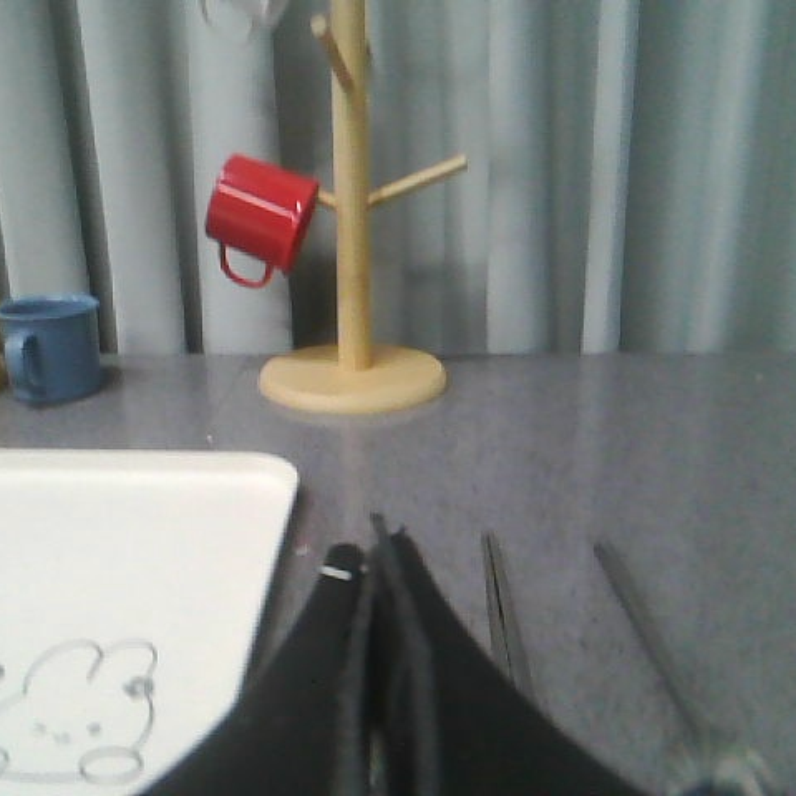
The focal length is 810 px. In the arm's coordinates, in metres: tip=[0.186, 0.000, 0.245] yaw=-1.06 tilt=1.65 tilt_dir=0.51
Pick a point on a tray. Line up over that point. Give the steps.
Tray: at (48, 564)
Going straight down, the gripper lands: below the picture
Offset right in the picture ≈ -0.158 m
Offset up in the picture ≈ 0.243 m
Picture right, in the arm's axes = (cos(yaw), sin(yaw)) = (cos(-1.06), sin(-1.06)) = (0.489, -0.872)
Picture up, in the arm's axes = (-sin(yaw), cos(yaw)) = (0.872, 0.489)
Move = offset right * picture right + offset up * picture up = -0.158 * (0.489, -0.872) + 0.243 * (0.872, 0.489) = (0.135, 0.257) m
Goal = tip + move = (0.186, 0.000) + (0.135, 0.257) = (0.321, 0.257) m
Distance to move = sqrt(0.135^2 + 0.257^2) = 0.290 m
Already lined up (within 0.02 m)? 0.290 >= 0.02, so no
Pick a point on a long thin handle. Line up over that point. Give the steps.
Long thin handle: at (642, 621)
Going straight down, the gripper lands: below the picture
Offset right in the picture ≈ 0.107 m
Offset up in the picture ≈ 0.200 m
Picture right, in the arm's axes = (cos(yaw), sin(yaw)) = (cos(-1.06), sin(-1.06)) = (0.489, -0.872)
Picture up, in the arm's axes = (-sin(yaw), cos(yaw)) = (0.872, 0.489)
Move = offset right * picture right + offset up * picture up = 0.107 * (0.489, -0.872) + 0.200 * (0.872, 0.489) = (0.227, 0.004) m
Goal = tip + move = (0.186, 0.000) + (0.227, 0.004) = (0.413, 0.004) m
Distance to move = sqrt(0.227^2 + 0.004^2) = 0.227 m
Already lined up (within 0.02 m)? 0.227 >= 0.02, so no
